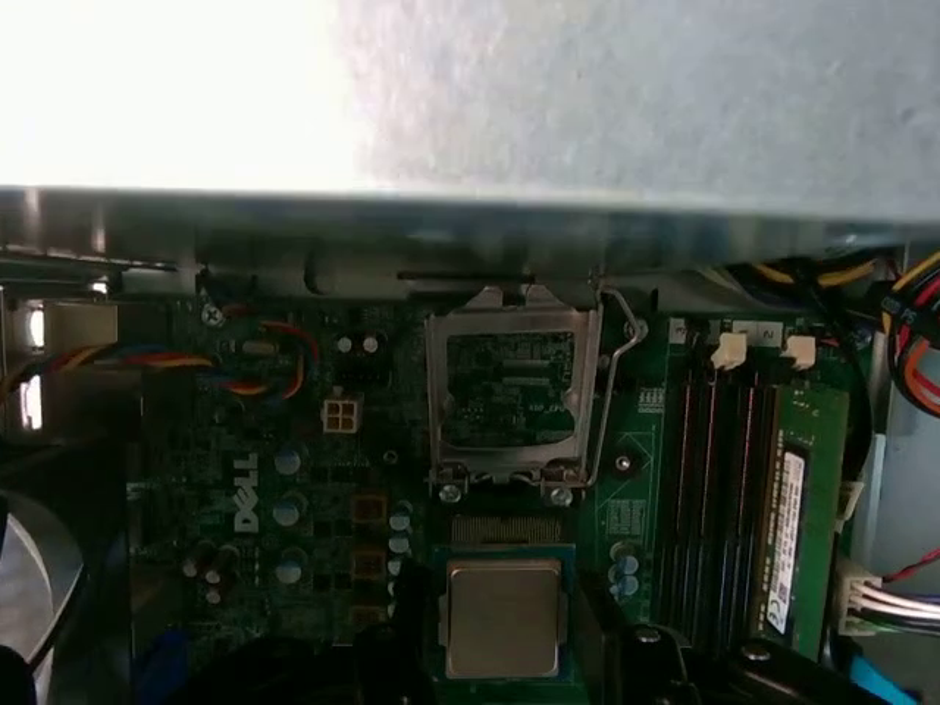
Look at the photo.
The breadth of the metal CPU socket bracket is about 47 mm.
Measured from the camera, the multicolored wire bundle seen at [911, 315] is 150 mm away.
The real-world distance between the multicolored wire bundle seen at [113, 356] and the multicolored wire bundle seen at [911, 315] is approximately 187 mm.
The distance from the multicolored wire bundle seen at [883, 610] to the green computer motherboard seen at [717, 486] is 54 mm.
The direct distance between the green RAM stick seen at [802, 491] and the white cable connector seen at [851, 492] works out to 17 mm.
